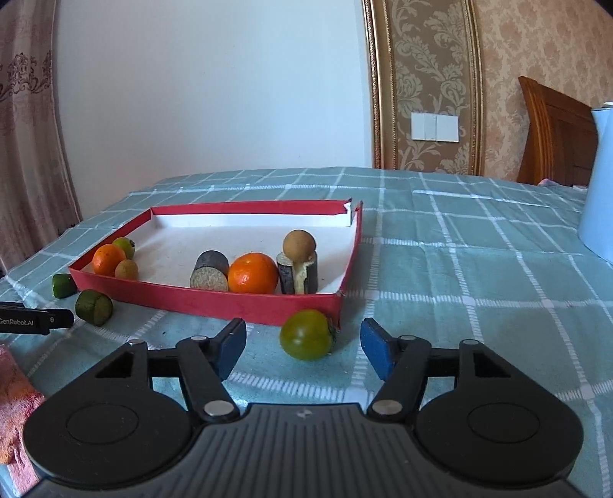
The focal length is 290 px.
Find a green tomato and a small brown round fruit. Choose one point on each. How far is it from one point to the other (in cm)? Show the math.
Green tomato: pixel (305, 338), depth ≈ 17.1 cm
Small brown round fruit: pixel (299, 243), depth ≈ 22.3 cm
Offset in the image plane ≈ 6.1 cm
Depth offset = 22.3 - 17.1 = 5.2 cm
Straight-line distance = sqrt(offset in the image plane^2 + depth offset^2) = sqrt(6.1^2 + 5.2^2) = 8.0 cm
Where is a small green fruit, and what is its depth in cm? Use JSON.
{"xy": [124, 243], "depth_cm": 30.9}
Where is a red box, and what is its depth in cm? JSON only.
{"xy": [171, 236], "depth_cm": 37.8}
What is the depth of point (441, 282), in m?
0.246
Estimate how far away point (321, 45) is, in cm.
73.9
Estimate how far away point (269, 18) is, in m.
0.690
